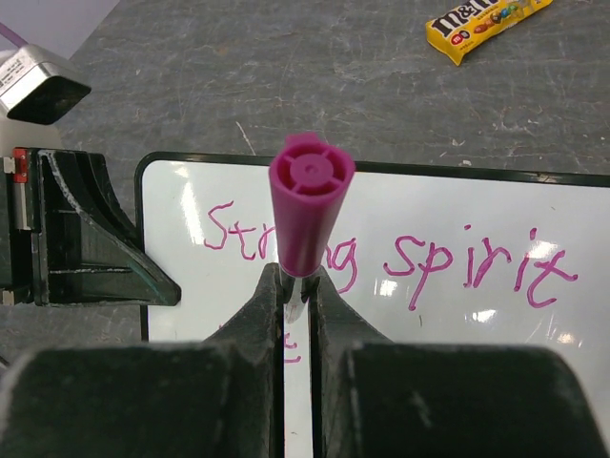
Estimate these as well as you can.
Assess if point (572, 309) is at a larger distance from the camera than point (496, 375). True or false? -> true
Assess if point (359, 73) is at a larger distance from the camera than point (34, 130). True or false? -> true
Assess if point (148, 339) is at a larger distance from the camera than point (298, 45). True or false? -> false
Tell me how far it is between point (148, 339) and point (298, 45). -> I get 388 mm.
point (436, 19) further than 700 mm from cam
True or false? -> false
